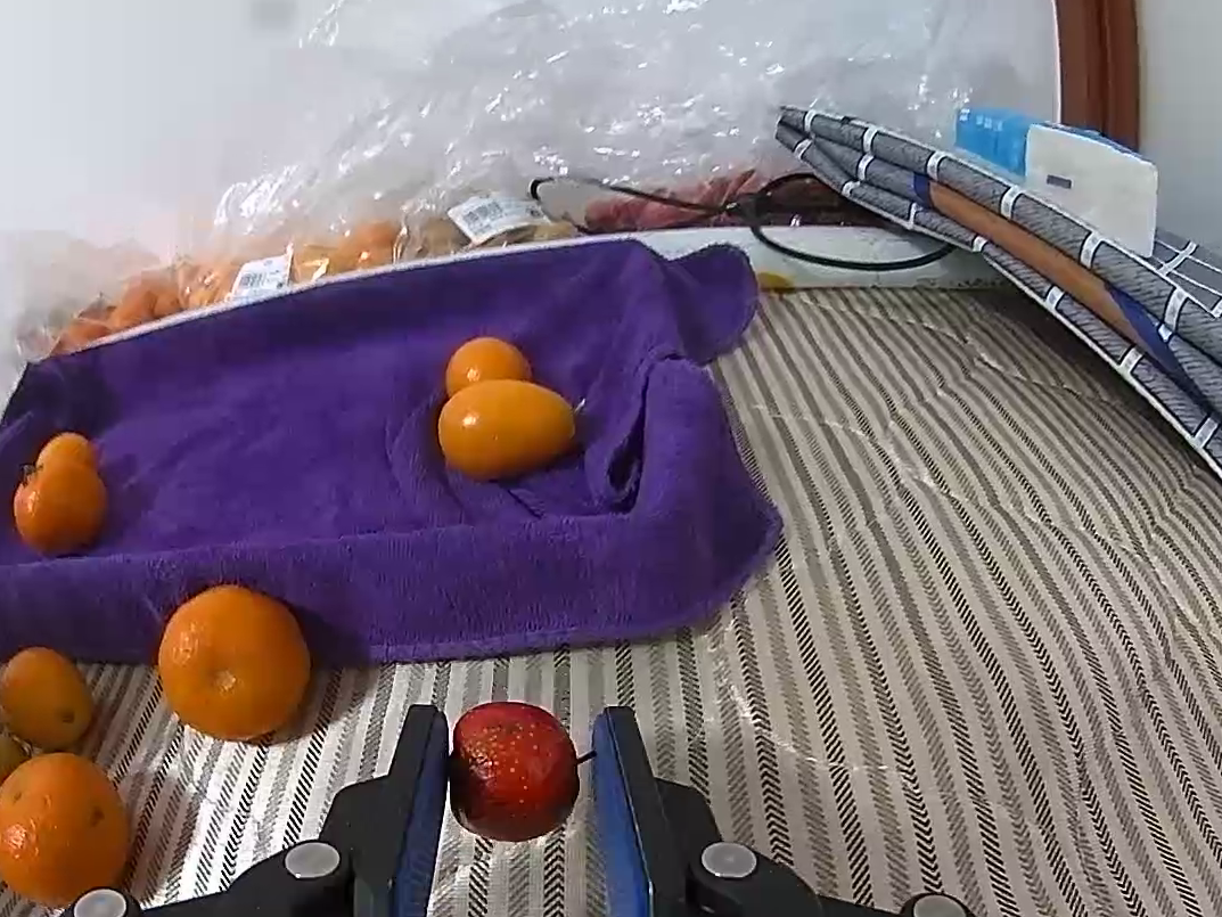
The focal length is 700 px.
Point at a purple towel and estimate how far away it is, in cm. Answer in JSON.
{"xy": [268, 440], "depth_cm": 28.7}
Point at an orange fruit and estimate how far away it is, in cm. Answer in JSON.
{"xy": [230, 656], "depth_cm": 16.1}
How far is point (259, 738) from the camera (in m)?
0.176
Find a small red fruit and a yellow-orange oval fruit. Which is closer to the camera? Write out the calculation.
Small red fruit: at (515, 774), depth ≈ 11.0 cm
Yellow-orange oval fruit: at (495, 430), depth ≈ 21.1 cm
Comparison: 11.0 < 21.1
Answer: small red fruit
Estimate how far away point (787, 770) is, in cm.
14.3
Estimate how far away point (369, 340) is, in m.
0.336
